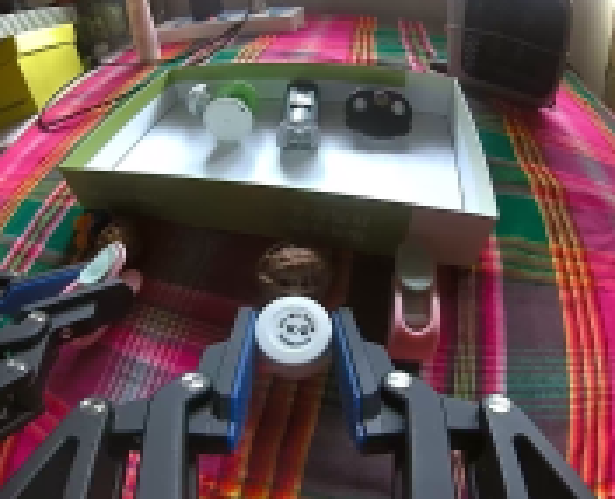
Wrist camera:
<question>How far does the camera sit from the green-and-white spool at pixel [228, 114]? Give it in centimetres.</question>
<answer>20.4 cm</answer>
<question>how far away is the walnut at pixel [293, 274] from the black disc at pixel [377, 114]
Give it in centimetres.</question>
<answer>13.9 cm</answer>
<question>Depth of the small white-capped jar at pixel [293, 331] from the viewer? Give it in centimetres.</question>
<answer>11.1 cm</answer>
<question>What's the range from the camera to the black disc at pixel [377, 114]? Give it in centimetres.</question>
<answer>20.7 cm</answer>
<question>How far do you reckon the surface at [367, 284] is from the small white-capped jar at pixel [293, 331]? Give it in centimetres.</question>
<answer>5.1 cm</answer>
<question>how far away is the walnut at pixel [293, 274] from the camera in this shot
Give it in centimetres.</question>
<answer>12.6 cm</answer>
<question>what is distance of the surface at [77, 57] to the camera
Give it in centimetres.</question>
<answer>39.4 cm</answer>
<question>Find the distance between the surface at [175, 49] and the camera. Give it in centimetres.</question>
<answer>40.2 cm</answer>
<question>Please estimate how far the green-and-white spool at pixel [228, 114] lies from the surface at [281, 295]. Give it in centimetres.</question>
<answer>13.8 cm</answer>
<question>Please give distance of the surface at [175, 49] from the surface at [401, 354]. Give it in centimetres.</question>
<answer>49.6 cm</answer>
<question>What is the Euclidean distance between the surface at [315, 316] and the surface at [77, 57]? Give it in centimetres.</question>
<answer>59.1 cm</answer>
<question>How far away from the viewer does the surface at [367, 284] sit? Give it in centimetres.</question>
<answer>14.9 cm</answer>
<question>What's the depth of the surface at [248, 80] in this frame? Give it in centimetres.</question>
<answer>24.6 cm</answer>
